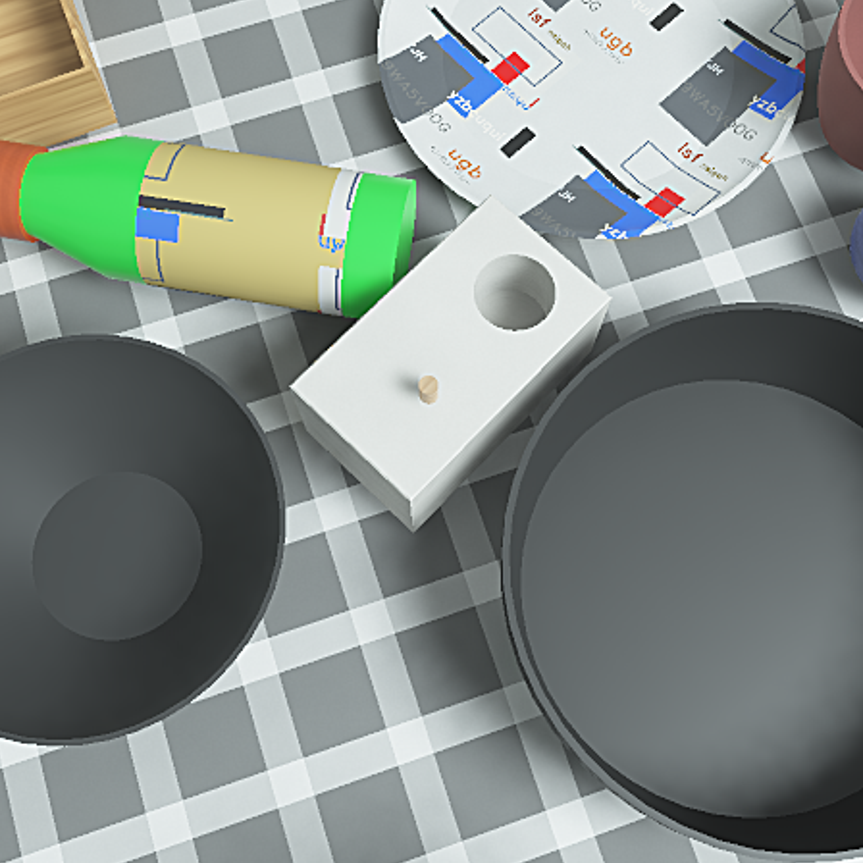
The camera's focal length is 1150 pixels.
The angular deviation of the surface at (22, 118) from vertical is 0 degrees.
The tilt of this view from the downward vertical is 16 degrees.
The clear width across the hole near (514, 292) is 2 cm.
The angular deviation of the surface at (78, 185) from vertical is 67 degrees.
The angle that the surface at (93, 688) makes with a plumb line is 38 degrees.
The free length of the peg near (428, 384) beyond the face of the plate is 1 cm.
